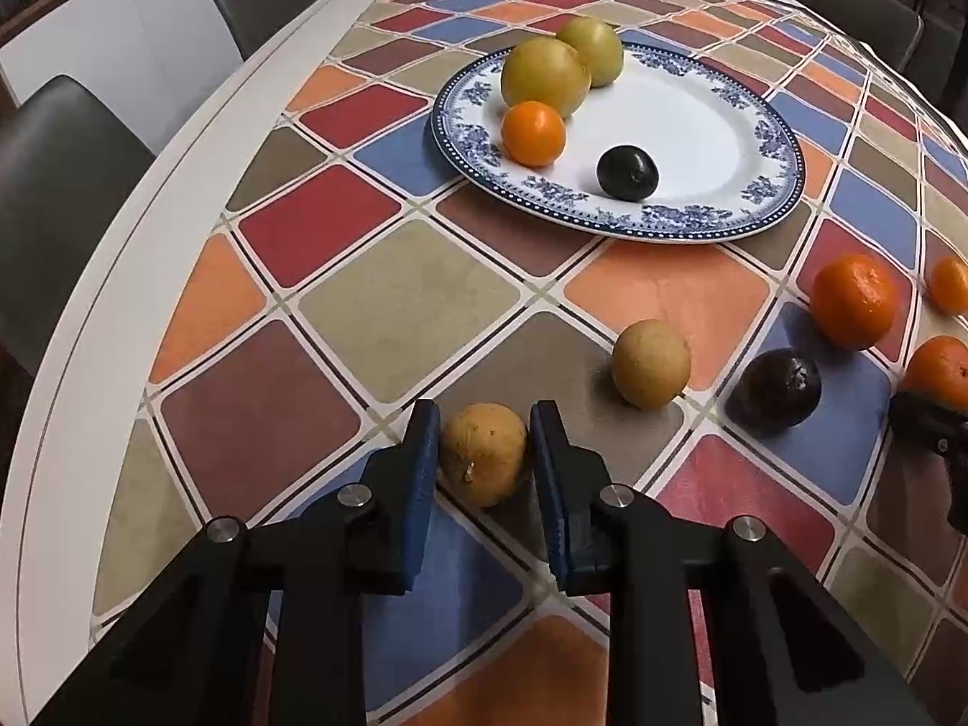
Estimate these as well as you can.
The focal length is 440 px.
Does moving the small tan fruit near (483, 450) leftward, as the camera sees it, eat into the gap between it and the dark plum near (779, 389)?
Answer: no
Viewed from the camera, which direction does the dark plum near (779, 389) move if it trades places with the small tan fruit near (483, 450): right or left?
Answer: left
